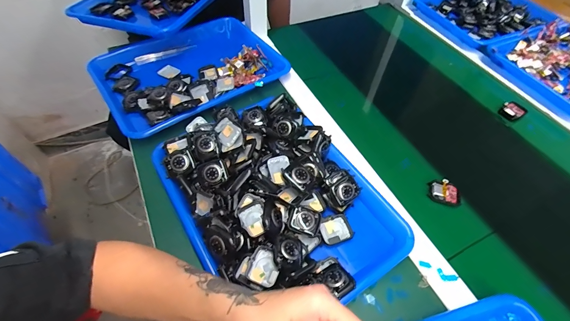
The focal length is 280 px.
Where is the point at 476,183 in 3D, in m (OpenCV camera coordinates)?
(0.580, 0.069, 0.859)

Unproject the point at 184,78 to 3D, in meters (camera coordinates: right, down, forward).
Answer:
(-0.195, -0.159, 0.552)

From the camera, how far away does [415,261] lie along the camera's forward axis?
1.234ft

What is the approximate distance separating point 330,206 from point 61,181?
4.470 feet

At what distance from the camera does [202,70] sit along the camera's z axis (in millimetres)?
570

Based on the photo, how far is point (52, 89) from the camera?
1.153 metres

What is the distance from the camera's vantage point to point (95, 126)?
51.49 inches

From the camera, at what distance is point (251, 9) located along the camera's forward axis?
60.2 centimetres

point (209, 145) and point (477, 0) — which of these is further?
point (477, 0)

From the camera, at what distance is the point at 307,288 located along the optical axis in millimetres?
238

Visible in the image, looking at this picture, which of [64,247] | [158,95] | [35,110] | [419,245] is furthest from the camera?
[35,110]

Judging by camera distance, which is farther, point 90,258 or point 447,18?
point 447,18

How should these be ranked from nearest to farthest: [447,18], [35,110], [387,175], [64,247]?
[64,247]
[447,18]
[387,175]
[35,110]

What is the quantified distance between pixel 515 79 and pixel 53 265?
33.53 inches

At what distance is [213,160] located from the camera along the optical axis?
405mm

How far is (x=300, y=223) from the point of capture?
37.0 centimetres

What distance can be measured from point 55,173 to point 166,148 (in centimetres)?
120.4

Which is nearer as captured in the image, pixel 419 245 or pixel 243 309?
pixel 243 309

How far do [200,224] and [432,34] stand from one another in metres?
0.725

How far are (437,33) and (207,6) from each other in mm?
564

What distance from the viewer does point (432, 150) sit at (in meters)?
0.918

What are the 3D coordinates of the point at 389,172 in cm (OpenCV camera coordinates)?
(31.2, 3.5, 85.3)

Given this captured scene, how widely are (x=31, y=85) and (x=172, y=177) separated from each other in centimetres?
115.4
